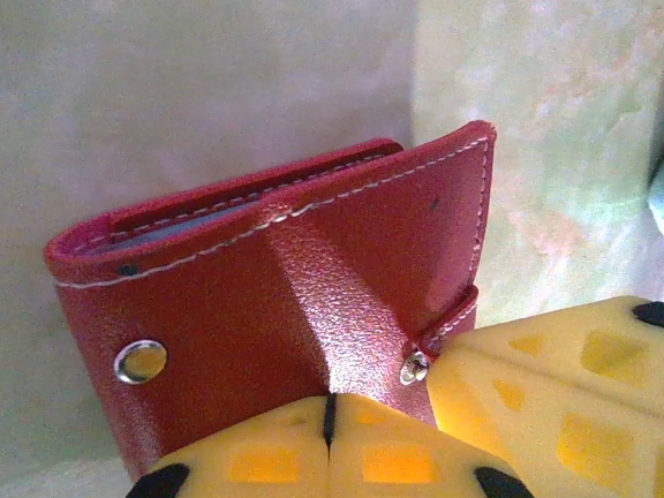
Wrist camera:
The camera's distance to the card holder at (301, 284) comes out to 7.2 cm.
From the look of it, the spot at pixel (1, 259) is 5.6 cm from the camera.
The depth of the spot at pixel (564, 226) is 17.0 cm.
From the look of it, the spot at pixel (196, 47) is 6.2 cm from the camera.
